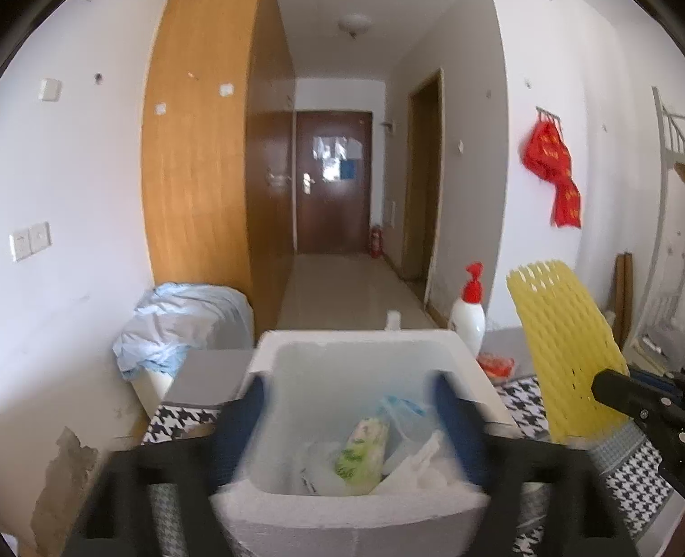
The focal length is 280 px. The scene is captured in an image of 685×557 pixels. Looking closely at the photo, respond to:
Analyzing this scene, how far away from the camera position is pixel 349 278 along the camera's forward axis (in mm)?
3015

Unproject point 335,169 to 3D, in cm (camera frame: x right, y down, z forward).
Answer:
(-9.8, -146.7, 353.7)

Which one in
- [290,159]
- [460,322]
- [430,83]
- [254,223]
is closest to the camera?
[460,322]

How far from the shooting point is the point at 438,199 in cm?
201.0

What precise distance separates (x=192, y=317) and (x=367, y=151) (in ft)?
10.569

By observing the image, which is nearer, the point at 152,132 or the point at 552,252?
the point at 152,132

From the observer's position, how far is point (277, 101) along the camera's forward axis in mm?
1883

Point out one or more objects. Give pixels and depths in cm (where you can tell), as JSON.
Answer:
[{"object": "green-and-white packet", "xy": [363, 452]}, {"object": "white foam box", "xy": [360, 337], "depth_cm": 23.9}, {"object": "yellow foam net sleeve", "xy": [568, 358]}]

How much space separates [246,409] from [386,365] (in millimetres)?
176

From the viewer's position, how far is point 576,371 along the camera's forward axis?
0.333 feet

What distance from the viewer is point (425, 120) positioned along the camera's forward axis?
233.1 centimetres

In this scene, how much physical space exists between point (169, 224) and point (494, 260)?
1.700 meters

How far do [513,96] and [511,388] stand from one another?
1.428 m

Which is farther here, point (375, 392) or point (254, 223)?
point (254, 223)

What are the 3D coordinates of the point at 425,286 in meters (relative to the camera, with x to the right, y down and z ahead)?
(0.765, 0.067, 2.493)

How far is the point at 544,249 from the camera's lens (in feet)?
4.262

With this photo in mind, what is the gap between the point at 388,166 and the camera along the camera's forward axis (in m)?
3.338

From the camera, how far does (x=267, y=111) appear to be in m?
1.565
